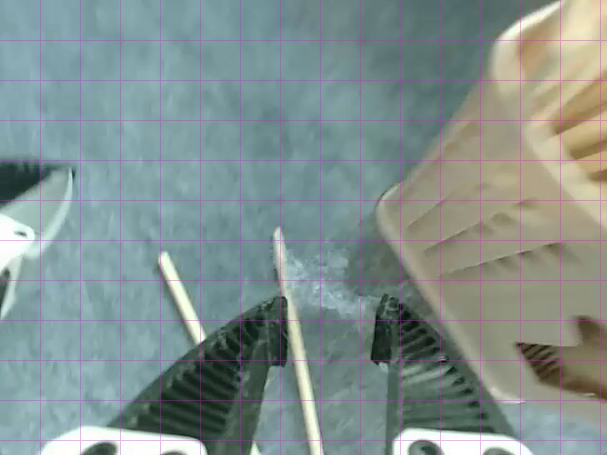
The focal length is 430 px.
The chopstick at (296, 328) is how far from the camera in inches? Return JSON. {"result_in": 9.5}
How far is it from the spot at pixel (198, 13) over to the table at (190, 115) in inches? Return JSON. {"result_in": 3.1}
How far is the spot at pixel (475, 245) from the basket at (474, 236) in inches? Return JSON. {"result_in": 0.2}
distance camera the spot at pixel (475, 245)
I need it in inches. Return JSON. {"result_in": 7.1}
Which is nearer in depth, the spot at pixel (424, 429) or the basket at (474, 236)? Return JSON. {"result": "spot at pixel (424, 429)"}
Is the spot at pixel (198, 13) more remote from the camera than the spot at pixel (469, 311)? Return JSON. {"result": true}
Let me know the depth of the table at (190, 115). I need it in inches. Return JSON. {"result_in": 10.7}
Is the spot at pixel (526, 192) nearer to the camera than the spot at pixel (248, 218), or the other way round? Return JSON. {"result": "spot at pixel (526, 192)"}
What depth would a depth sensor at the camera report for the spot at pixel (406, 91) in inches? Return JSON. {"result_in": 11.5}
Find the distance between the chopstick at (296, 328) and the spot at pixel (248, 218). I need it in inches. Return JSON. {"result_in": 2.8}
